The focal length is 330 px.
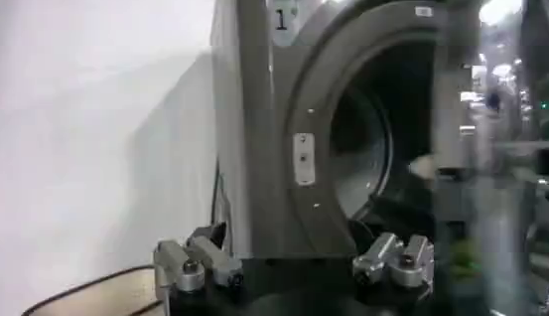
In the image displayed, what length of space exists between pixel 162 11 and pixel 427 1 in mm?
1019

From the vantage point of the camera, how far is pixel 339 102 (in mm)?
537

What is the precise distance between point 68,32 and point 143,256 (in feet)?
2.838

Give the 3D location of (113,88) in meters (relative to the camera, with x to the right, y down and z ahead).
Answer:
(-0.595, -0.255, 1.206)

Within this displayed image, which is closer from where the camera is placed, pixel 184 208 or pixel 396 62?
pixel 396 62

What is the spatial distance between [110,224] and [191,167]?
354 millimetres

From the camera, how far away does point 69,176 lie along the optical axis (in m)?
1.178

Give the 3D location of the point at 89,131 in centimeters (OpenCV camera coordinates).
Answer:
(-67.3, -9.6, 119.0)

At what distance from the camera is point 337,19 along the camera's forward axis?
51.6 cm

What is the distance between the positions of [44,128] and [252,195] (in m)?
1.021

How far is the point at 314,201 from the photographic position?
52.1 centimetres

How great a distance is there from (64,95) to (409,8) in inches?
46.07

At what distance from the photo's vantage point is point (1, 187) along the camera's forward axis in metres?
1.135

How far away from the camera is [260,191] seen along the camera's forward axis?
20.56 inches

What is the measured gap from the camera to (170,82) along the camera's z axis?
125.0 centimetres

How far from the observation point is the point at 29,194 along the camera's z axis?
1153mm

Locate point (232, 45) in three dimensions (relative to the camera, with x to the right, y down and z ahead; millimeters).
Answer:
(-68, -185, 534)

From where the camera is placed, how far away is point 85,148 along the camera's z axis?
118.8 cm

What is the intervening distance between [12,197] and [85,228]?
0.263m

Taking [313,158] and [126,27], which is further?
[126,27]

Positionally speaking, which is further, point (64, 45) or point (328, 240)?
point (64, 45)
